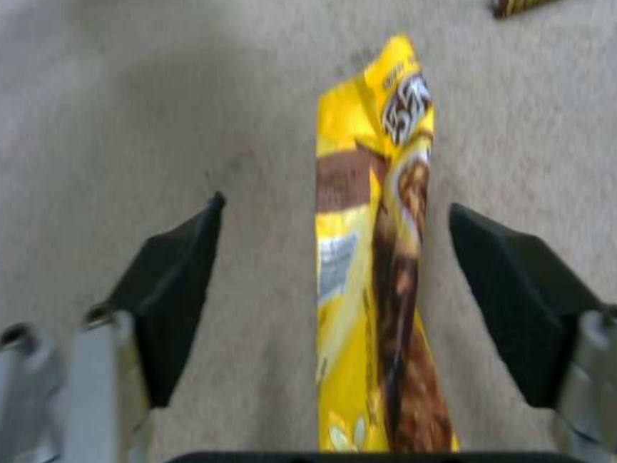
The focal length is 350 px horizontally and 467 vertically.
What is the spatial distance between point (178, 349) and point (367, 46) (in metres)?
0.23

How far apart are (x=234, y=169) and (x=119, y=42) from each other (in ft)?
0.52

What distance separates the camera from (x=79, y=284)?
19.1 centimetres

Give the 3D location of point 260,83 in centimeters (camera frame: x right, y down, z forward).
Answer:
(-3.4, -7.9, 25.0)

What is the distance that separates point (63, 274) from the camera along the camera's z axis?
0.638 ft

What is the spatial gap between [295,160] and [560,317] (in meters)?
0.16

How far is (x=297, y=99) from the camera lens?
239 millimetres

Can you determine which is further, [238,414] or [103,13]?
[103,13]

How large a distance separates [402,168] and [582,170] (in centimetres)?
13.1

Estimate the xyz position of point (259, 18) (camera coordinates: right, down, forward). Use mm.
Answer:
(-39, -129, 285)

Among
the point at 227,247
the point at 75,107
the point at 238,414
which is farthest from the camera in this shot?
the point at 75,107

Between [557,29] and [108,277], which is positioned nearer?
[108,277]

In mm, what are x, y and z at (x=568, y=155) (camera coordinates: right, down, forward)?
(157, -35, 209)

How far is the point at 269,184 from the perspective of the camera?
209mm

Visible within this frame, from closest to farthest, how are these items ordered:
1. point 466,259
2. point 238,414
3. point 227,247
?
point 466,259
point 238,414
point 227,247

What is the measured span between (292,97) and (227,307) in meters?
0.12

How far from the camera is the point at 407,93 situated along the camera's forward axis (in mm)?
163

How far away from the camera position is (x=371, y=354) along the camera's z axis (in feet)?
0.40

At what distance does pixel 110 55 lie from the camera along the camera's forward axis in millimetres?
281

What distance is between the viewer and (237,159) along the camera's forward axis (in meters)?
0.22

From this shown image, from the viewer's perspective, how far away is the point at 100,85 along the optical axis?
0.869ft

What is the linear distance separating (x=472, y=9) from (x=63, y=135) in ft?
1.04
